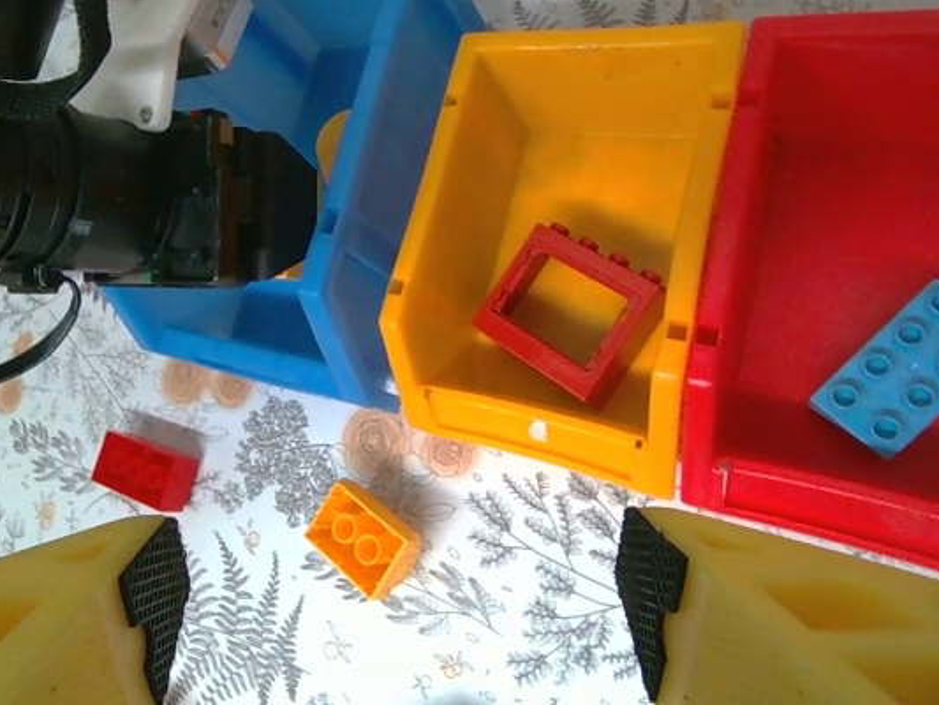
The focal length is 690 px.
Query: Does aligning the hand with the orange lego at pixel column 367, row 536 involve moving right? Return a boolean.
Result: False
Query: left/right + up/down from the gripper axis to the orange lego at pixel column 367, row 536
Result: The alignment correction needed for the orange lego at pixel column 367, row 536 in the gripper frame is 1.2 cm to the left and 16.8 cm down.
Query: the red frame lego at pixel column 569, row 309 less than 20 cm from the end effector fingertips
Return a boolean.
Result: False
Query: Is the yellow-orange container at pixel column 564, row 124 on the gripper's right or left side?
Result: I'd say right.
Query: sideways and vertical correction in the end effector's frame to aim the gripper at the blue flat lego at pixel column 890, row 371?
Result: The in-plane displacement from the gripper axis to the blue flat lego at pixel column 890, row 371 amounts to 18.1 cm to the right and 6.2 cm down.
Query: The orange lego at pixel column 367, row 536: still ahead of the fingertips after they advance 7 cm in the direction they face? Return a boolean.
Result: True
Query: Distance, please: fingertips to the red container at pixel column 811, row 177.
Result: I'd put it at 28.8 cm.
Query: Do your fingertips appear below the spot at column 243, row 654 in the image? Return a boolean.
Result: False.
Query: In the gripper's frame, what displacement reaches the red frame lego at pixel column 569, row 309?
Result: The gripper should go 8.6 cm to the right, 8.0 cm down and 22.4 cm forward.
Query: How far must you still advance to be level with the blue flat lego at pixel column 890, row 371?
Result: 13.9 cm along the approach axis.
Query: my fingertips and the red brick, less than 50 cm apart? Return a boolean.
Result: True
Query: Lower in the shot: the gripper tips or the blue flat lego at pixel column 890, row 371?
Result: In the shot, the gripper tips appear lower than the blue flat lego at pixel column 890, row 371.
